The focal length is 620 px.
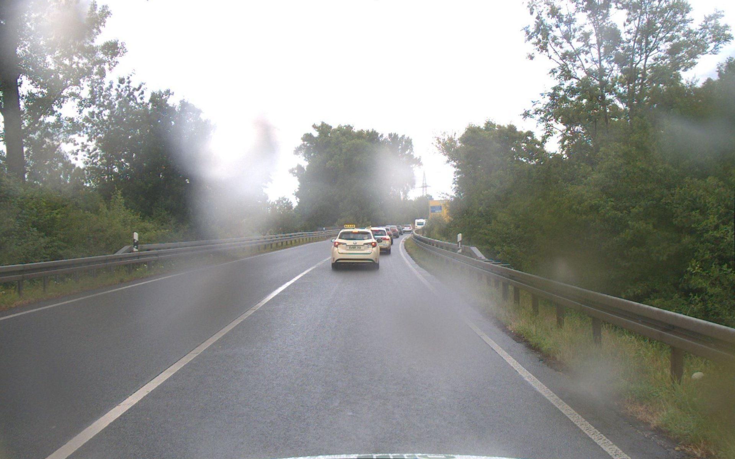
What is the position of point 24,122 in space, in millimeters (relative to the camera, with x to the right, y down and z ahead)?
(-17943, -5066, 31771)

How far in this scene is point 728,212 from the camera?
26.9 ft

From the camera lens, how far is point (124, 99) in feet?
109

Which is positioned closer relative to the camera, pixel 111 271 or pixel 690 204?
pixel 690 204

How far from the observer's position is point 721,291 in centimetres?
755

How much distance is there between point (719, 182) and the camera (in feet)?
30.3

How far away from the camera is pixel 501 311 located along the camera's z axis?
10.6m

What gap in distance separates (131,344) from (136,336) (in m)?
0.71

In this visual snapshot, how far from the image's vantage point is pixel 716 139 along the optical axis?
10.1m

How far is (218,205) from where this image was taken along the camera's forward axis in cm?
4120

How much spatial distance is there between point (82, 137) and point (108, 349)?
93.9ft

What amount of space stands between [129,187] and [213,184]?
6303 millimetres

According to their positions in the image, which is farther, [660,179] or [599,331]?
[660,179]

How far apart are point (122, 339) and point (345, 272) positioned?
1282 centimetres

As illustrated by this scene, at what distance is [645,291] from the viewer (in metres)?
10.3

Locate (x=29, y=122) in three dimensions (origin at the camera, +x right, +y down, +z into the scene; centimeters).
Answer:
(-1771, -506, 3183)

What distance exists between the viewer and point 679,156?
34.2ft

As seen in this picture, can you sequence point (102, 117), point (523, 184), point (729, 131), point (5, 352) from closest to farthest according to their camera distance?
point (5, 352) < point (729, 131) < point (523, 184) < point (102, 117)

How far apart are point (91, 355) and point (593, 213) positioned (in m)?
7.99

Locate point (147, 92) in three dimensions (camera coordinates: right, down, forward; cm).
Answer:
(-1273, -717, 3483)

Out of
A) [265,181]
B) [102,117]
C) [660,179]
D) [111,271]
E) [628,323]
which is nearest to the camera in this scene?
[628,323]

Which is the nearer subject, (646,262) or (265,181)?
(646,262)

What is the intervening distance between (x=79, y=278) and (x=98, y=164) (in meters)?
22.2
